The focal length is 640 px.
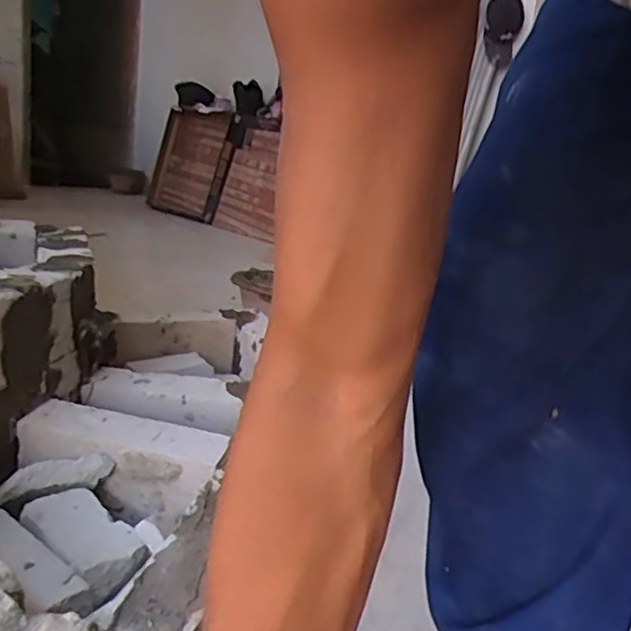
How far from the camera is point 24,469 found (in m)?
0.701

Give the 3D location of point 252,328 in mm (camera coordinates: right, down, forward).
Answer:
(-118, 23, 1190)

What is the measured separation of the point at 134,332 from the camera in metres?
1.143

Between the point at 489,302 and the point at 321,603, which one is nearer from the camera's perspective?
the point at 321,603

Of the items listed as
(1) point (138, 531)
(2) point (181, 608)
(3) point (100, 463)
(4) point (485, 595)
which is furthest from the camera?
(3) point (100, 463)

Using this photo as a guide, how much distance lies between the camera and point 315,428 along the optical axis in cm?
31.6

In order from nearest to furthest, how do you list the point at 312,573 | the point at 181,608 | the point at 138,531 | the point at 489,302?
the point at 312,573, the point at 489,302, the point at 181,608, the point at 138,531

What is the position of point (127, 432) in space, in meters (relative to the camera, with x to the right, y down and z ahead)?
(-0.225, 0.140, 0.761)

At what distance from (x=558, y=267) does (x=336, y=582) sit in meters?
0.238

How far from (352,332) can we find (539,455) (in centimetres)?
21.2

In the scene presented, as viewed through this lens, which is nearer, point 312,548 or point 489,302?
point 312,548

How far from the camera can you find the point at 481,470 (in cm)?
42.8

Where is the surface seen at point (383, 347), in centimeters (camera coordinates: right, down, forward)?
(3.2, 1.5, 30.5)

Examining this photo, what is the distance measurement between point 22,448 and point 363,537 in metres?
0.558

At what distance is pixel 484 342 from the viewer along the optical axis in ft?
1.325

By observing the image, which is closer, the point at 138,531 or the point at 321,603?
the point at 321,603

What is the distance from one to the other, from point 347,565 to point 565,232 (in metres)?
0.248

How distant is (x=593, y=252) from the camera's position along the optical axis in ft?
1.360

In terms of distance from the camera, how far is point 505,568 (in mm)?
431

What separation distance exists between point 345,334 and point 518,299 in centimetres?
16.2

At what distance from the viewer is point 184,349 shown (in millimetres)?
1200

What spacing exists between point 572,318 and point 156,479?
0.503m

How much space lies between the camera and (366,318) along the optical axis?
0.291m
